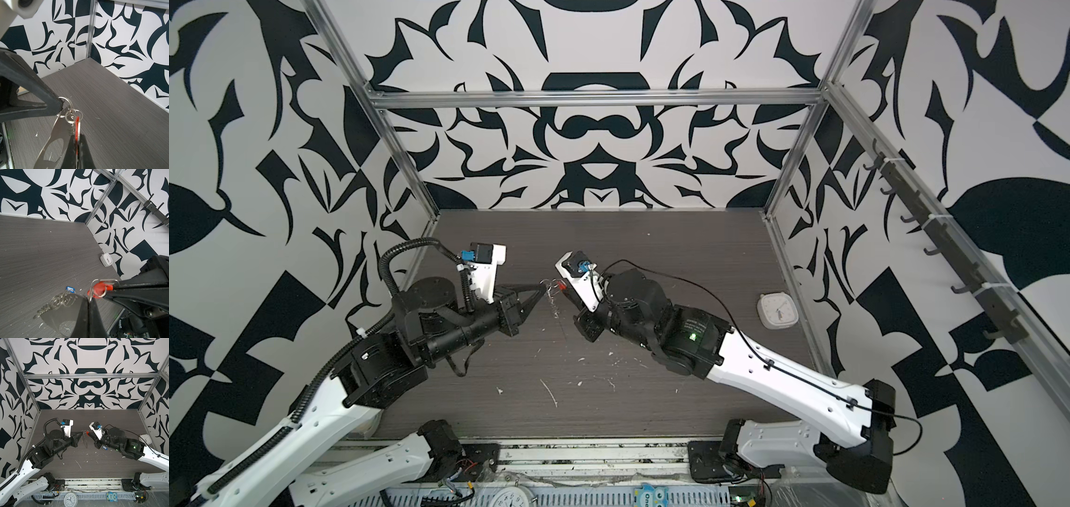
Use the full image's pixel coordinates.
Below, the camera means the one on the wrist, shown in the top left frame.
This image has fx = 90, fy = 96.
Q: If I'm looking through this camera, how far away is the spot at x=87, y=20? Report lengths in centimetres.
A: 71.3 centimetres
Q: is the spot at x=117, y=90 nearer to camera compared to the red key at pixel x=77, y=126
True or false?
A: False
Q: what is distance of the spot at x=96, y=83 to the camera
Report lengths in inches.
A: 25.6 inches
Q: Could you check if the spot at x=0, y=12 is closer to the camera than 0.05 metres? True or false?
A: False
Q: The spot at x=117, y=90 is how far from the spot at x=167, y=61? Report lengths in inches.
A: 10.6 inches
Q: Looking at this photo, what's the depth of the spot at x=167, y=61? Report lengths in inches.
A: 19.6 inches
